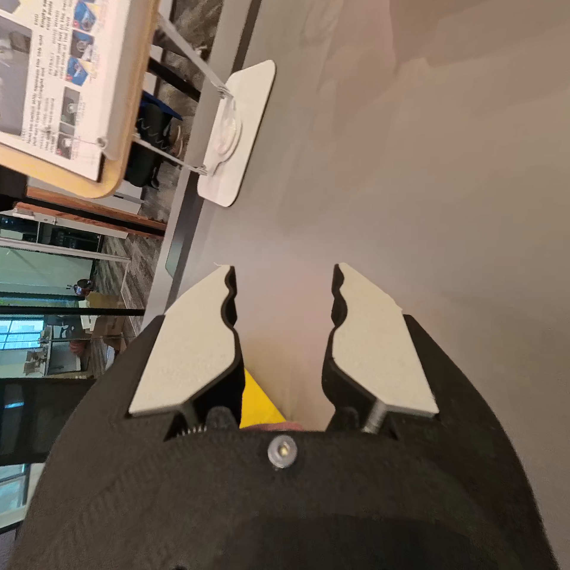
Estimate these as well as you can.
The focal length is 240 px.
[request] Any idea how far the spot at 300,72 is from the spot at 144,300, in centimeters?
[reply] roughly 331.3 centimeters
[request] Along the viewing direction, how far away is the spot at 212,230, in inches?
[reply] The depth is 17.7 inches.
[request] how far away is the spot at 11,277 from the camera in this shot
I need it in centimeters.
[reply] 448.8 centimeters or so.
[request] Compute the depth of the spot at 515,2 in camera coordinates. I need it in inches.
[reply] I'd estimate 6.4 inches.
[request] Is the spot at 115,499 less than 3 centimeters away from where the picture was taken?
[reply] No
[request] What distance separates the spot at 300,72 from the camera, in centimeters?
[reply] It's 31.4 centimeters away.
